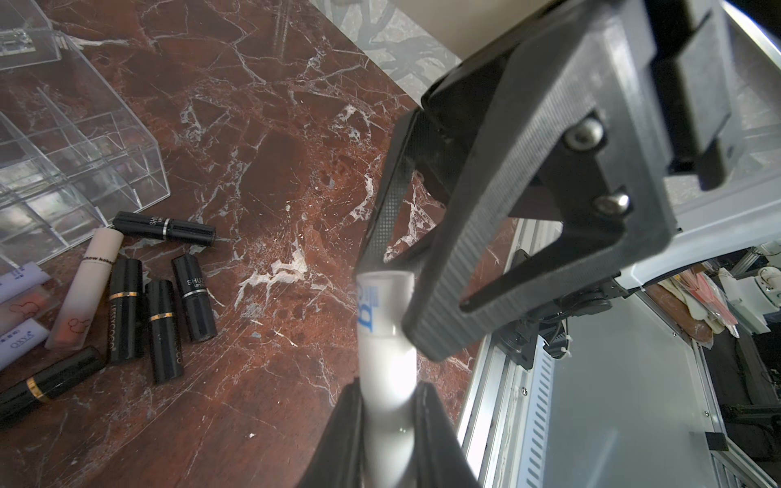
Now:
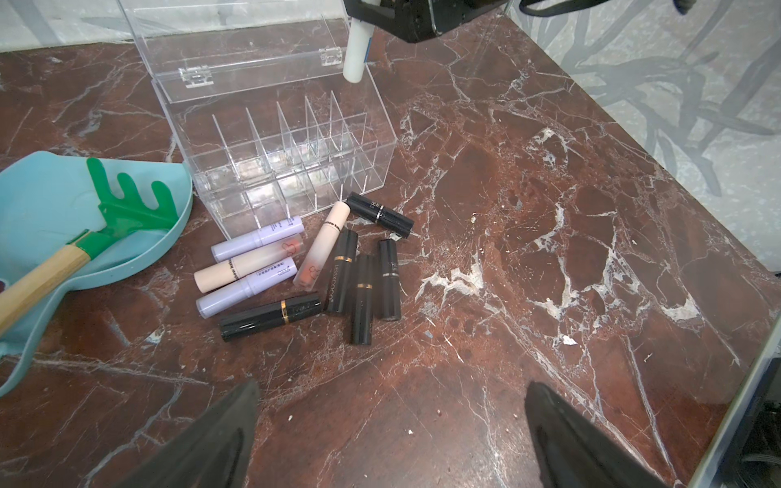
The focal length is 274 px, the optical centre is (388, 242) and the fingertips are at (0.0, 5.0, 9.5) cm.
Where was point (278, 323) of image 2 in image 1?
[28, 408]
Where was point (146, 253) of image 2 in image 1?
out of view
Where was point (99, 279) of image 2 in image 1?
out of view
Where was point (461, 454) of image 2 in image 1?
[307, 427]
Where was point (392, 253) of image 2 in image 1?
[193, 269]
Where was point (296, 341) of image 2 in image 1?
[73, 415]
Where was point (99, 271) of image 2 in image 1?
out of view
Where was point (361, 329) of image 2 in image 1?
[166, 364]
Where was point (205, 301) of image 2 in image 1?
out of view
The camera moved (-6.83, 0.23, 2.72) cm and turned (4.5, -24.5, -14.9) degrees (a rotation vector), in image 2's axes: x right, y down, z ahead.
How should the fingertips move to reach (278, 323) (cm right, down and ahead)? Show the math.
Same point in image 1: (28, 408)
Lens distortion: small
With the camera's turn undone = (28, 408) rotated by (-4.5, 24.5, 14.9) degrees = (215, 319)
Parallax in x = 215 - 278 = -63 px
Pixels from centre = 215 - 388 = -173 px
Depth = (focal length × move right - pixels from centre × move ahead) / parallax = (274 × (-6.83) - (-173) × 2.72) / (-63) = (-1871.42 - (-470.56)) / (-63) = -1400.86 / (-63) = 22.2 cm
Right of the camera ≈ -9.0 cm
Down from the camera ≈ 6.1 cm
From the fingertips = (right, down, depth) - fingertips = (-9.0, 6.1, 22.2) - (0.0, 5.0, 9.5) = (-9.0, 1.1, 12.7) cm
Between the fingers? no
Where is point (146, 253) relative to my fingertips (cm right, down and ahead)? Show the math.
Same point in image 1: out of view, so can't triangulate
Depth ≈ 22.1 cm
Right of the camera = (x - centre x) × depth / focal length = (146 - 388) × 22.1 / 274 = -19.5 cm
Down from the camera = (y - centre y) × depth / focal length = (253 - 242) × 22.1 / 274 = 0.9 cm
From the fingertips = (right, down, depth) - fingertips = (-19.5, 0.9, 22.1) - (0.0, 5.0, 9.5) = (-19.5, -4.1, 12.6) cm
Between the fingers? no
